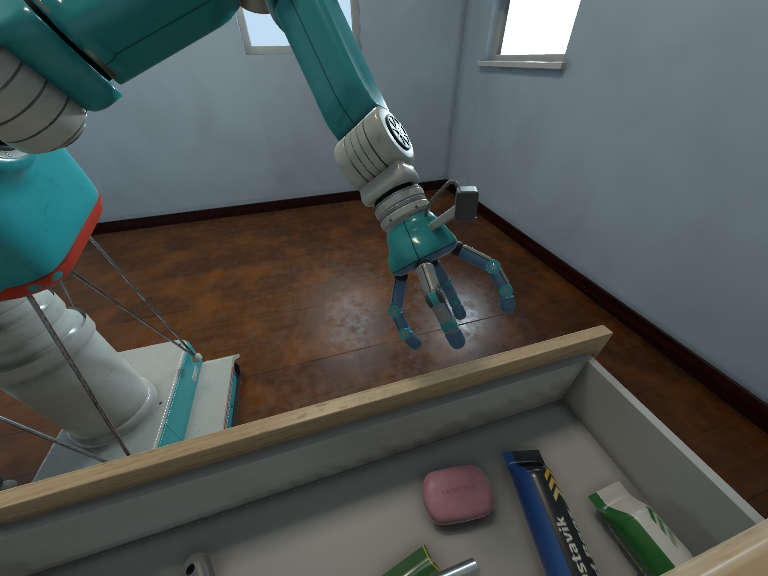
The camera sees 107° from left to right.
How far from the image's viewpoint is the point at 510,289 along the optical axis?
0.300 meters

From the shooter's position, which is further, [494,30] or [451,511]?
[494,30]

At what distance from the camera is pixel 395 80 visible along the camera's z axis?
1.970m

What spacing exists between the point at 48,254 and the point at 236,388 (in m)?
0.763

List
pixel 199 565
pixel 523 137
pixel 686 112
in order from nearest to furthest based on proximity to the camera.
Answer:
pixel 199 565 < pixel 686 112 < pixel 523 137

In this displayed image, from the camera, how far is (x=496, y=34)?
5.613ft

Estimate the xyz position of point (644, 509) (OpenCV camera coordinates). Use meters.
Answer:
(0.290, 0.247, 0.320)

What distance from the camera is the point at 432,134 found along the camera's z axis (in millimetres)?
2257

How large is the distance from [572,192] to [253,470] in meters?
1.627

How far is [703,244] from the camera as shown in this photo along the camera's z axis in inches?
37.51

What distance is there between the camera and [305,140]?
6.667 feet

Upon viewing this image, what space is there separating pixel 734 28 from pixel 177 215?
2783 mm

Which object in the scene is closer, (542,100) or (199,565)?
(199,565)

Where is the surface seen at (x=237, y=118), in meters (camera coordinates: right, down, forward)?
(-0.941, -1.089, 1.848)

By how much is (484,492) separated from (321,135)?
2225mm

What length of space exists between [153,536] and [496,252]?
175.0 centimetres

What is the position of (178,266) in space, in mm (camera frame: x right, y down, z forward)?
(-1197, -125, 1676)

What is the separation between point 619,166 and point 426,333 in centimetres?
102.7

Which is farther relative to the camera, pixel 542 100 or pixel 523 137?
pixel 523 137

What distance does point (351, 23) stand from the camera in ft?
5.885

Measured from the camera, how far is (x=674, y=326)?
1079 millimetres

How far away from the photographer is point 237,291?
148.4 centimetres

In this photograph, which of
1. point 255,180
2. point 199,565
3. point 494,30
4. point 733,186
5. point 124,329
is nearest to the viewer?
point 199,565
